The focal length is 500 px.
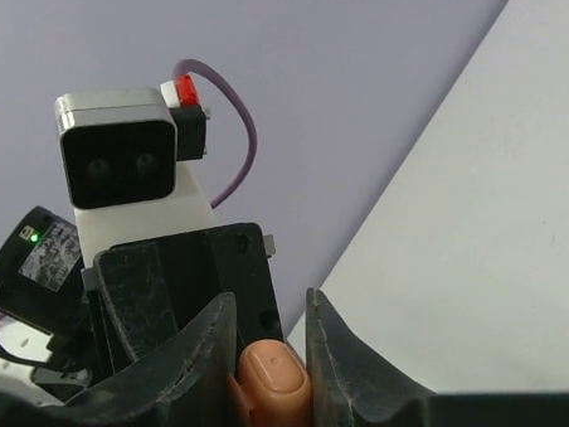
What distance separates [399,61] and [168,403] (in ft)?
2.559

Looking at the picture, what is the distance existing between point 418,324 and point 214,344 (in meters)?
0.464

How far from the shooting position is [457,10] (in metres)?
0.791

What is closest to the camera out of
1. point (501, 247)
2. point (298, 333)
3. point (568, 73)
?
point (501, 247)

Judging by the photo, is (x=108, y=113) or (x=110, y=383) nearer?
(x=110, y=383)

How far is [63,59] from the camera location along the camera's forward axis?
0.646m

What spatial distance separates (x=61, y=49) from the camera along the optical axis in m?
0.644

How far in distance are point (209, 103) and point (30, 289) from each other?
19.75 inches

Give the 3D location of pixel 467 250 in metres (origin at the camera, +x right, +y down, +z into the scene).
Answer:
(0.198, 0.040, 0.534)

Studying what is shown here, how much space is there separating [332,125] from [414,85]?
0.496 feet

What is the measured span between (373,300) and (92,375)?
0.408m

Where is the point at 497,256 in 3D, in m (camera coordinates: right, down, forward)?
(0.213, 0.043, 0.491)

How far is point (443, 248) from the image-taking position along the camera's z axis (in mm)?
571

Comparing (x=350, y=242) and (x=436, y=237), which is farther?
(x=350, y=242)

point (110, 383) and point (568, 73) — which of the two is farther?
point (568, 73)

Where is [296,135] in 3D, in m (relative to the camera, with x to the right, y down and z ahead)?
(0.018, -0.116, 0.751)

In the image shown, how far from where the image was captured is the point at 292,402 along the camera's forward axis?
10.4 centimetres

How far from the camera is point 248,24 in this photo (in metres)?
0.708

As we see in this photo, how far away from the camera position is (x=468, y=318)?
0.473m

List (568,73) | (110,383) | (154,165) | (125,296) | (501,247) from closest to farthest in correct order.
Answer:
(110,383) → (125,296) → (154,165) → (501,247) → (568,73)

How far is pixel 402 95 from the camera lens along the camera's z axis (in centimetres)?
78.8

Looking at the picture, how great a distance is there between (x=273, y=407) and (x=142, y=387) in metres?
0.035

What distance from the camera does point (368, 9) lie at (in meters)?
0.752
